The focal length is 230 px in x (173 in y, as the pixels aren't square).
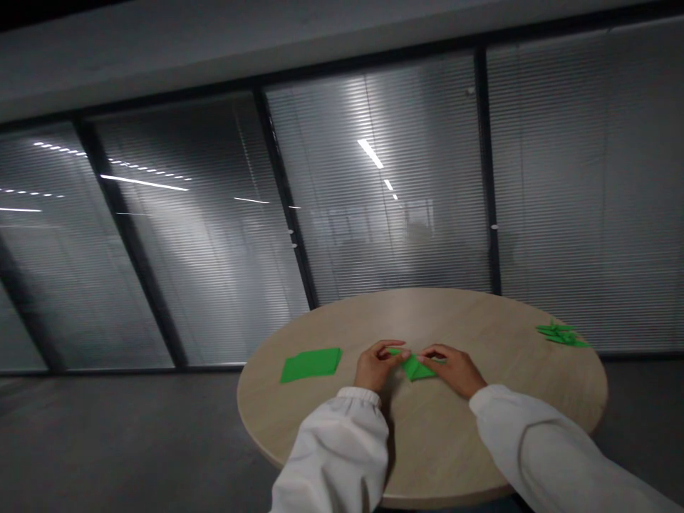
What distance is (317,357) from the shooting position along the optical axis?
0.584 metres

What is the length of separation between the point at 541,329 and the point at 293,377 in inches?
24.34

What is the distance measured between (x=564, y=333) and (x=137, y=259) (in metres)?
2.308

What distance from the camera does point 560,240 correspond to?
99.1cm

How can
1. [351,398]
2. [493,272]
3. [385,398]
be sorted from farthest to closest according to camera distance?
[493,272] → [385,398] → [351,398]

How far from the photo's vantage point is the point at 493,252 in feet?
3.621

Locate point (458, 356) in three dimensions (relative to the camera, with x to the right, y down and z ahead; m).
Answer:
(0.198, 0.228, 0.357)

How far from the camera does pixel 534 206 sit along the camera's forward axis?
1.001 m

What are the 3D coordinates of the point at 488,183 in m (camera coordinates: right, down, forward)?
(0.731, -0.493, 1.023)

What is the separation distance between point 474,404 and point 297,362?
1.337ft

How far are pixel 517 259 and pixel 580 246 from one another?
1.072 feet

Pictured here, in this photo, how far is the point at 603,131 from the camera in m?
0.835

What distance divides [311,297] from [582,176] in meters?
1.716

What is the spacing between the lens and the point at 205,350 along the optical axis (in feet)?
7.328

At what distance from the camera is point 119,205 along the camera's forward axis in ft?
5.581

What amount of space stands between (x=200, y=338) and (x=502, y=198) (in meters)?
2.630

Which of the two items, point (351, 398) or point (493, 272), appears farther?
point (493, 272)

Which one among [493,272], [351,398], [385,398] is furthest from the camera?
[493,272]

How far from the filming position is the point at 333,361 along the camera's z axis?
55.5 centimetres

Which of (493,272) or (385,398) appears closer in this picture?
(385,398)

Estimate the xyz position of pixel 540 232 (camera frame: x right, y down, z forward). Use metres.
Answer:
(1.039, -0.173, 1.017)

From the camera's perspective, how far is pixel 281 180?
1334 mm
